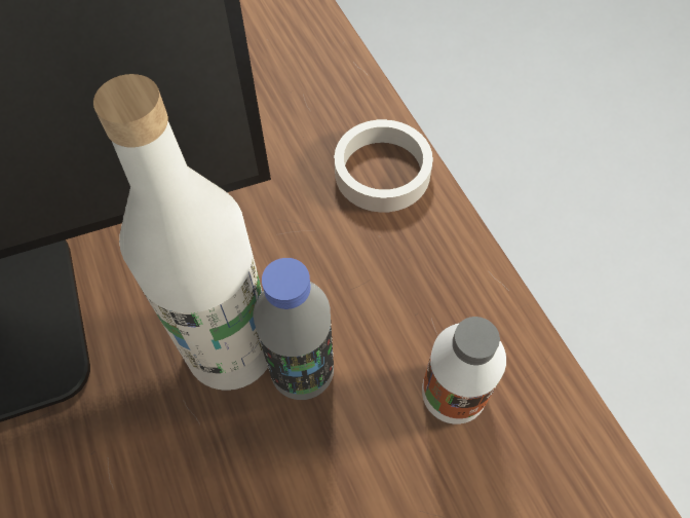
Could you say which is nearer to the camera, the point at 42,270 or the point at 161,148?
the point at 161,148

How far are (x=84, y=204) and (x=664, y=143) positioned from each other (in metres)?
1.51

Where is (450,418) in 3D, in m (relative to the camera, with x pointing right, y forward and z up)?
(0.082, 0.520, -0.125)

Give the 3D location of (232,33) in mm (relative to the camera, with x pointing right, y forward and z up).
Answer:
(-67, 393, 134)

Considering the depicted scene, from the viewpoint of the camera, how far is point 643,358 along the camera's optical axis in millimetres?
1339

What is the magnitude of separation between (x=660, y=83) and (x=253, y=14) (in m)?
1.32

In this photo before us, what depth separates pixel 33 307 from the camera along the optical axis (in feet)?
1.88

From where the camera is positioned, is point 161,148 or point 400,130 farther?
point 400,130

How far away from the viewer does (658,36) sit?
1.79 metres

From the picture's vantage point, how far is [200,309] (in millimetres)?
413

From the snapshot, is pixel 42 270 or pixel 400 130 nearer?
pixel 42 270

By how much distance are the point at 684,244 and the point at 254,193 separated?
1.18 m

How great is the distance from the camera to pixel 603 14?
183.5 cm

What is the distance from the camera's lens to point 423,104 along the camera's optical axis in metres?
1.68

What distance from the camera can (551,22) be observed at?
1823mm

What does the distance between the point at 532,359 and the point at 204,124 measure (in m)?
0.33

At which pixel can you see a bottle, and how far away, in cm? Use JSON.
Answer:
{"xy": [183, 241], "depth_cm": 36.6}

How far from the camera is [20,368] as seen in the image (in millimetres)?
545
